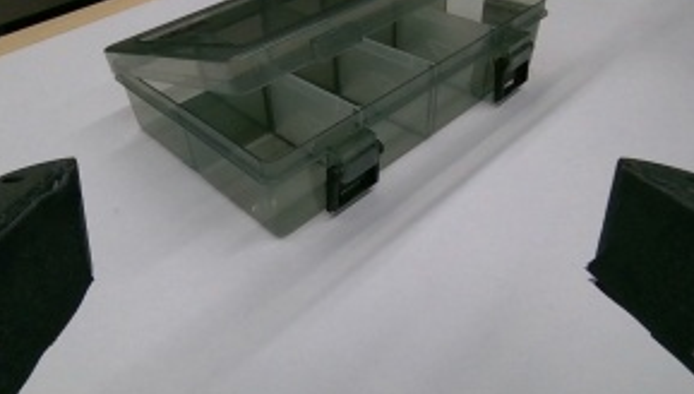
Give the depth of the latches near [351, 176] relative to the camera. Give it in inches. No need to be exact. Around 8 inches.
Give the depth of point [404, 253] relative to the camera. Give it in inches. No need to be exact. Around 8 inches.
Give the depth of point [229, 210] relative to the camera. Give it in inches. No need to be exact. Around 9 inches.
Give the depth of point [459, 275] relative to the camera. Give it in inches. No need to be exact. Around 8 inches.
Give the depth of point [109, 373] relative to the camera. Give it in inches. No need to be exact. Around 7 inches.
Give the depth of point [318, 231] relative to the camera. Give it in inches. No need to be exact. Around 9 inches.
